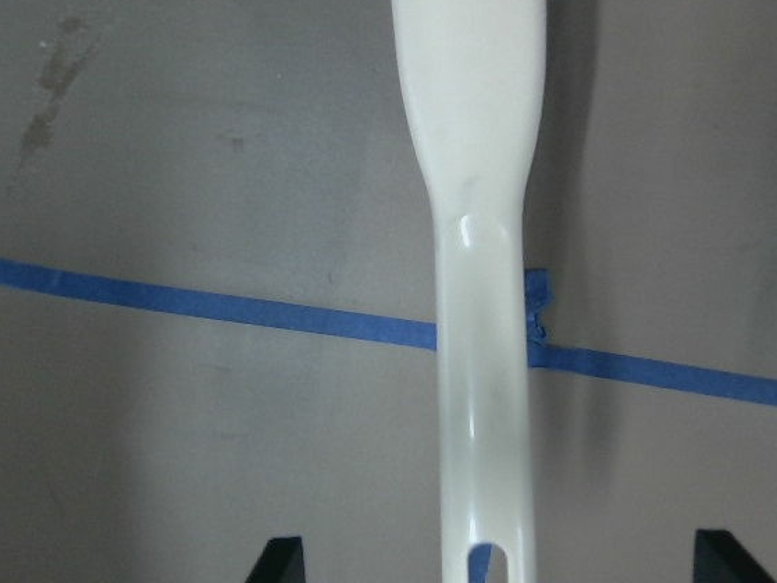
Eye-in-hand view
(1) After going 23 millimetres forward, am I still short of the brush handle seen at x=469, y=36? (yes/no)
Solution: Yes.
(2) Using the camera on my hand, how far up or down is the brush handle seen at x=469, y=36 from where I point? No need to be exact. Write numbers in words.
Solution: Up one hundred thirty-three millimetres.
